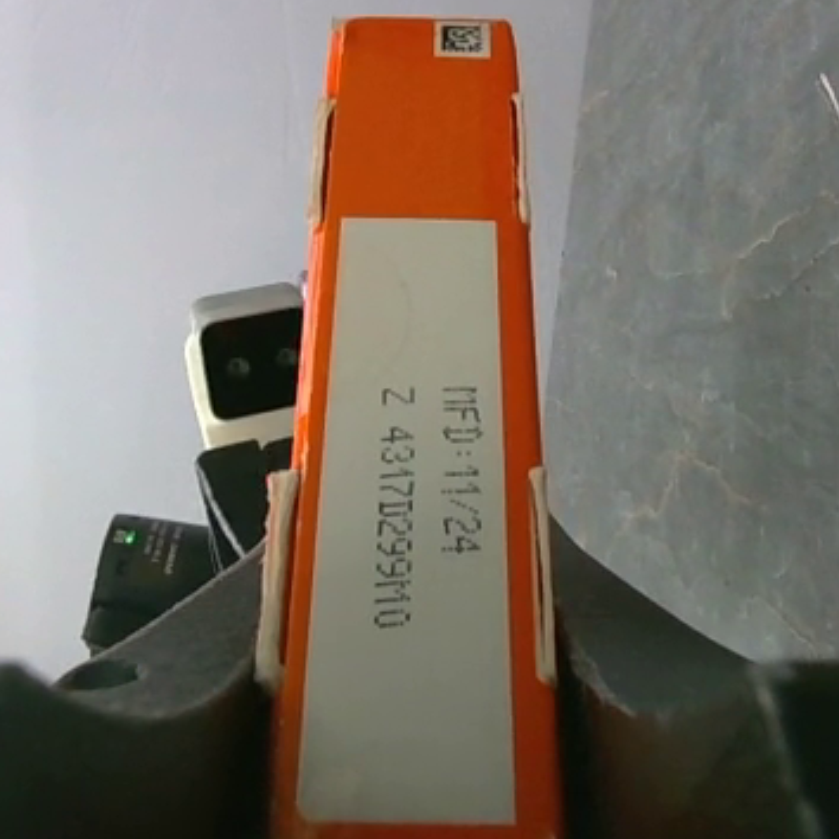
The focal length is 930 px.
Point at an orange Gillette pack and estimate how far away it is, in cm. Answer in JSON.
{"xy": [406, 652], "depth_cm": 7.4}
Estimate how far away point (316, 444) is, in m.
0.09
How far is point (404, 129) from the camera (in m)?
0.11
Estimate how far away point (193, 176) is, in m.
0.70
